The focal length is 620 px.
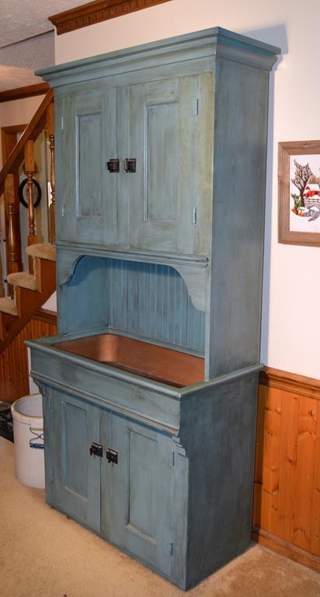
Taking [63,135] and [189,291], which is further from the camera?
[63,135]

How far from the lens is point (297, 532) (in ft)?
8.91

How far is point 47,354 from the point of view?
2953 millimetres

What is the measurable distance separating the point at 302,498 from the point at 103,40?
2.46 meters

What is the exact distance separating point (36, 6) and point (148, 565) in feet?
9.10

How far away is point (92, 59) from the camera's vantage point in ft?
8.48

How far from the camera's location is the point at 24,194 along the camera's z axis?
19.6 feet

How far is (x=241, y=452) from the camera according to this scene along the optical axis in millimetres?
2682

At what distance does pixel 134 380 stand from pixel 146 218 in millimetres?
661

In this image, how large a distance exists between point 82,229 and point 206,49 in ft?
3.28

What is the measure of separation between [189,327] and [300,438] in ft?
2.31

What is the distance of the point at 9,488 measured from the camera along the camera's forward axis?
339 cm

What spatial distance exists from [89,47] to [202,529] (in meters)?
2.49

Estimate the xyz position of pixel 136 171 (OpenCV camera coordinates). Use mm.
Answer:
(-97, -520, 2547)

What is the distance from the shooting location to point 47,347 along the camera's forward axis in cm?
295

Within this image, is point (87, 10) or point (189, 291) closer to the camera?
point (189, 291)

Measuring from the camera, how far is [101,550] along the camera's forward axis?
9.27 feet

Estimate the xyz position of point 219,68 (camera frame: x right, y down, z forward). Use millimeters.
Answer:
(215, -829, 2244)

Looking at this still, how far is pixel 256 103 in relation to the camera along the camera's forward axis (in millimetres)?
2449

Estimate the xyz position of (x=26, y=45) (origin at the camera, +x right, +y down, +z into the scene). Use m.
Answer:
(-0.89, -1.68, 4.13)
